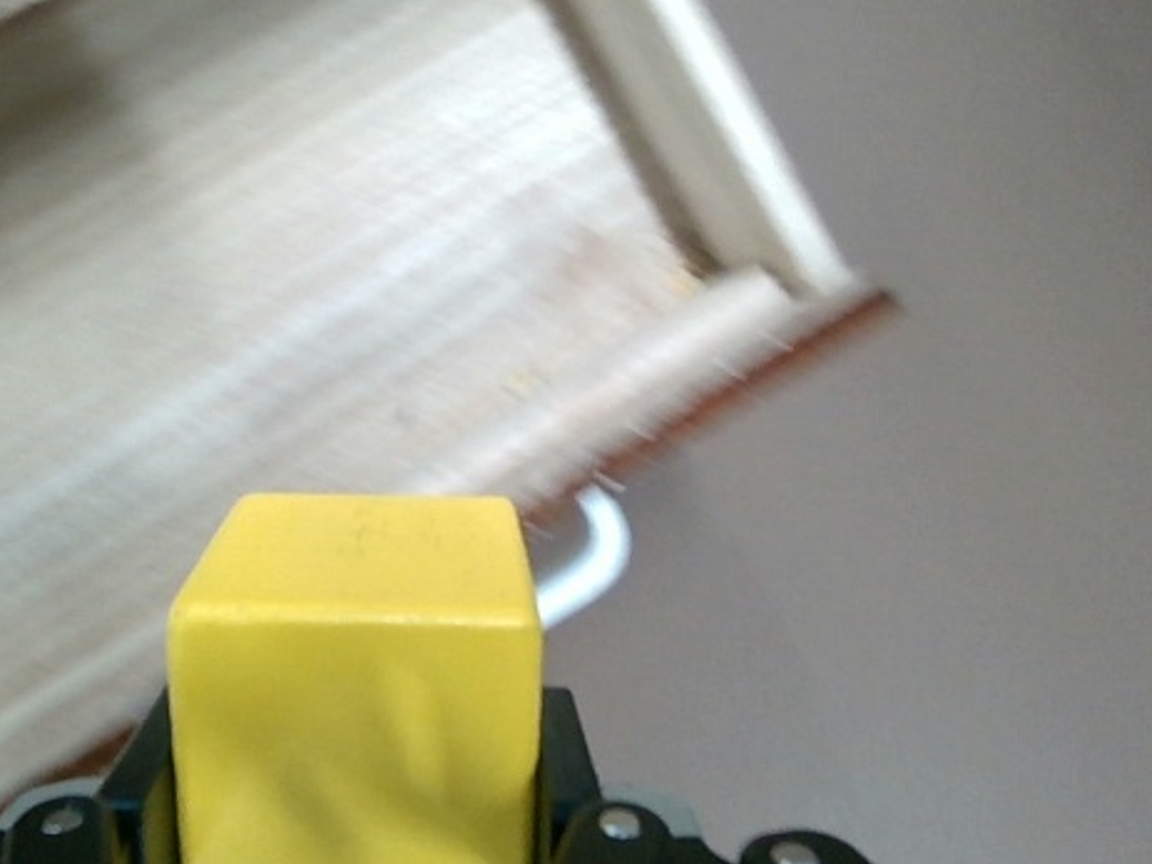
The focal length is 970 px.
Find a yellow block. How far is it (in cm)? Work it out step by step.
Location: (357, 636)
Endpoints: (172, 713), (538, 713)
Size in pixels = 538 - 172 = 366 px
Real size: about 4.8 cm
Distance = focal length * real size / size in pixels = 970 * 4.8 / 366 = 12.7 cm
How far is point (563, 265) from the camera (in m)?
0.28
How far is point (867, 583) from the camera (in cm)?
42.0
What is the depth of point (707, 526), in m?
0.42
